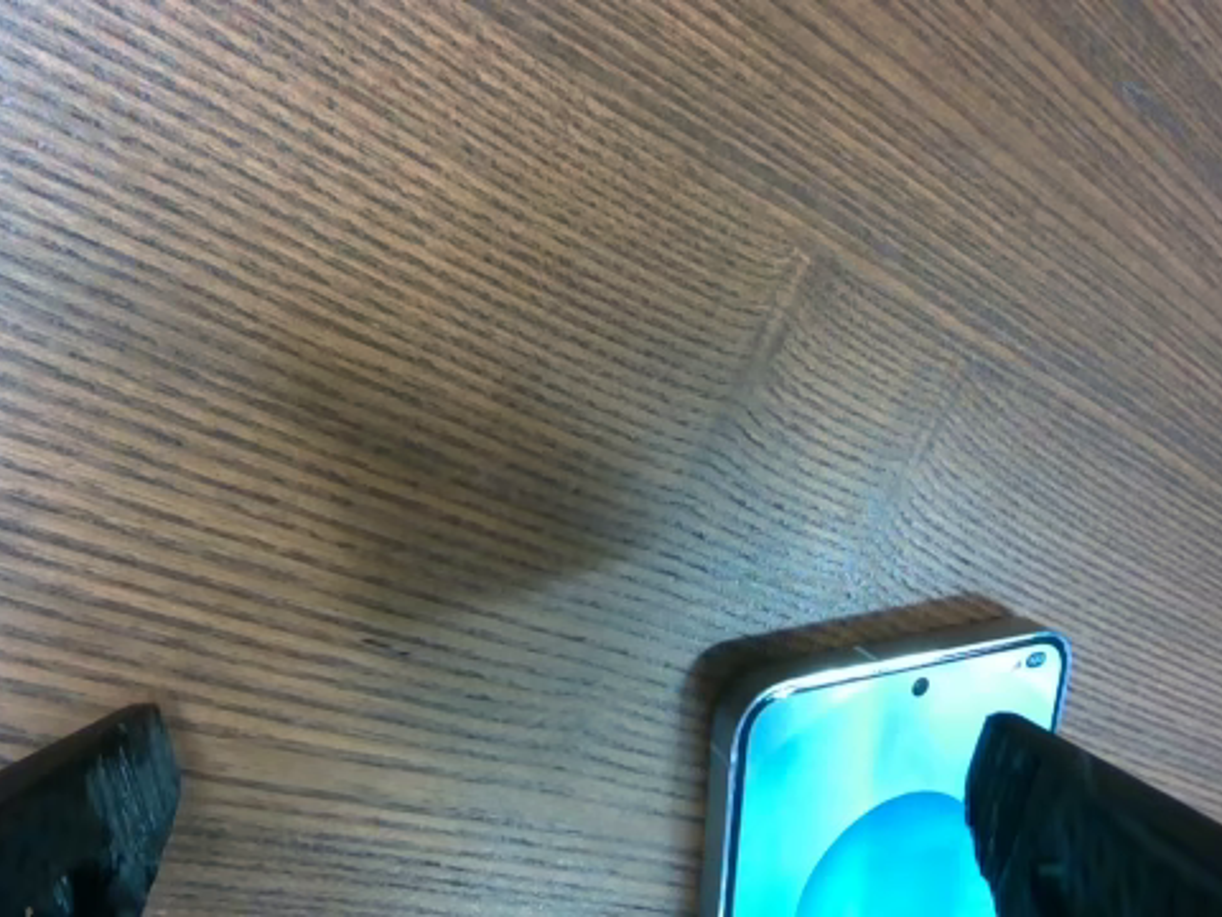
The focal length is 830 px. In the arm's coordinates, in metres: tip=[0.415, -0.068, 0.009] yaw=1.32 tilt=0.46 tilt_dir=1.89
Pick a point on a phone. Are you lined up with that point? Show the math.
Phone: at (846, 729)
Spot straight below the gripper: (516, 669)
Gap right in the image ≈ 0.052 m
Gap up in the image ≈ -0.016 m
Image right, in the arm's axes = (cos(yaw), sin(yaw)) = (cos(1.32), sin(1.32)) = (0.248, 0.969)
Image up, in the arm's axes = (-sin(yaw), cos(yaw)) = (-0.969, 0.248)
Move = gap right * image right + gap up * image up = 0.052 * (0.248, 0.969) + (-0.016) * (-0.969, 0.248) = (0.028, 0.046) m
Goal = tip + move = (0.415, -0.068) + (0.028, 0.046) = (0.443, -0.022) m
Distance to move = sqrt(0.028^2 + 0.046^2) = 0.054 m
Lined up (within 0.02 m)? 0.054 >= 0.02, so no
